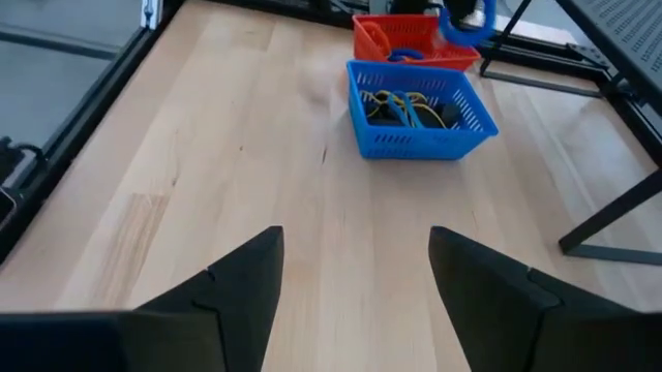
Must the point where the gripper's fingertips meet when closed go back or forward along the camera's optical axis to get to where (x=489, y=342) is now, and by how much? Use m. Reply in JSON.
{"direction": "back", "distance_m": 0.034}

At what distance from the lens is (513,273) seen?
0.073m

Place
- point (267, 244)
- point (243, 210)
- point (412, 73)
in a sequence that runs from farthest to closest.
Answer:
point (412, 73)
point (243, 210)
point (267, 244)

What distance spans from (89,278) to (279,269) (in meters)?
0.229

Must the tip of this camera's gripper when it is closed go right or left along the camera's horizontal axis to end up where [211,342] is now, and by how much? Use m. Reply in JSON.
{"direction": "left", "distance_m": 0.030}

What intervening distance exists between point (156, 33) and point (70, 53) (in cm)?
163.5

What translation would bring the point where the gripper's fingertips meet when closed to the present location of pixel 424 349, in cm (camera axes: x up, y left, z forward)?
(-11.1, -6.3, 15.3)

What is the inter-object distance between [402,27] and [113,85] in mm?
392

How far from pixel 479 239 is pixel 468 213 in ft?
0.100

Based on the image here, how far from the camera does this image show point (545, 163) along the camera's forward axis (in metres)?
0.432

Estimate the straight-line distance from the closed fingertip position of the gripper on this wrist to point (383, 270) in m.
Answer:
0.201

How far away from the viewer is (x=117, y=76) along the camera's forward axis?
1.240 ft

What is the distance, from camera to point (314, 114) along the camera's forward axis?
0.407 meters

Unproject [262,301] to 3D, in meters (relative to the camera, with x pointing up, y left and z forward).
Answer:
(-0.028, 0.016, 0.081)

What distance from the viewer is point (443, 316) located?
282 mm

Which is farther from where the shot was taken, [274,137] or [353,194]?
[274,137]

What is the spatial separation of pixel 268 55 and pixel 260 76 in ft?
0.170

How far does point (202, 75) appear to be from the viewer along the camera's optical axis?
1.353ft

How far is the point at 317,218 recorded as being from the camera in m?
0.318

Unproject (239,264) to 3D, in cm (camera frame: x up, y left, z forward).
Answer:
(-1.8, 2.1, 7.7)

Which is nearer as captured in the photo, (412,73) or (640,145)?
(412,73)

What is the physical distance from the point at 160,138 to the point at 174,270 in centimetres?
14.7

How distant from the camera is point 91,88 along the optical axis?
36.2 cm

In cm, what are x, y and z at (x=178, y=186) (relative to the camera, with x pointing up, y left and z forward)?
(-0.2, 14.1, 31.1)

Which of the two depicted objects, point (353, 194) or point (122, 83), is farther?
point (122, 83)

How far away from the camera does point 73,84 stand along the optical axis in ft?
4.955

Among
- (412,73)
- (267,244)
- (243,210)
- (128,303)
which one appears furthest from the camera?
(412,73)
